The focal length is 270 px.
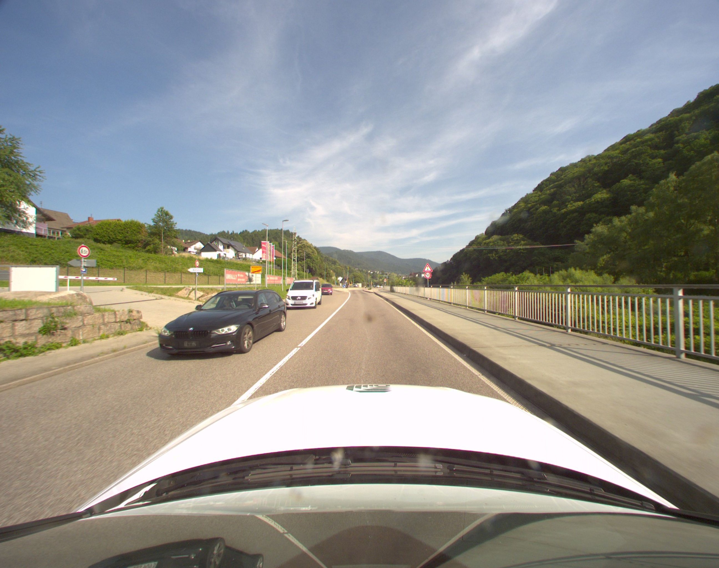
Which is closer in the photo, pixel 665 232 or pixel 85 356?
pixel 85 356

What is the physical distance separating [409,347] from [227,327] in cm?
422

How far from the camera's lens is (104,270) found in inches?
1578

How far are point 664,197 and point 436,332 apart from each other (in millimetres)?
80239

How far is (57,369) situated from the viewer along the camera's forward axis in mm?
4895

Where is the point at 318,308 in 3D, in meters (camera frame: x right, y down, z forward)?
(-2.90, 1.62, 16.81)

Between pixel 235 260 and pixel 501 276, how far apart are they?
76.6 m

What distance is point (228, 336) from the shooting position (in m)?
6.02

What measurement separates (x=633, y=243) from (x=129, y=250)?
115532 millimetres

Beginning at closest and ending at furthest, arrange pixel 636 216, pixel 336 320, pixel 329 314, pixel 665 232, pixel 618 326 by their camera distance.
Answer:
pixel 618 326 → pixel 336 320 → pixel 329 314 → pixel 665 232 → pixel 636 216

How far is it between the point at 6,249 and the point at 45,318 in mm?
43574

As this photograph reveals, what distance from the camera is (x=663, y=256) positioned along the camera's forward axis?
5471 centimetres

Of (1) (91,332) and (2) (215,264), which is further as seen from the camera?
(2) (215,264)

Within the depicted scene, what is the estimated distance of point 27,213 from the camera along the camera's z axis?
36745mm

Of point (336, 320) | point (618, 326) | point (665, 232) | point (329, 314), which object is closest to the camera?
point (618, 326)

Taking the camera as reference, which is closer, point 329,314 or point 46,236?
point 329,314

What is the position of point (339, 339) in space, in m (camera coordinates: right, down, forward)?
(-0.69, 1.55, 7.40)

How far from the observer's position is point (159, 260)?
5131 centimetres

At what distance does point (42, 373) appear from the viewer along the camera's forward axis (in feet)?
15.4

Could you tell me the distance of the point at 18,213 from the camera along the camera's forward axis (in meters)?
34.8

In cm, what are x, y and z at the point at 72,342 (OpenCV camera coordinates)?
(-717, 147, 661)

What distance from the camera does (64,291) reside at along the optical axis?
313 inches

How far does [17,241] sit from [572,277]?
81.8m
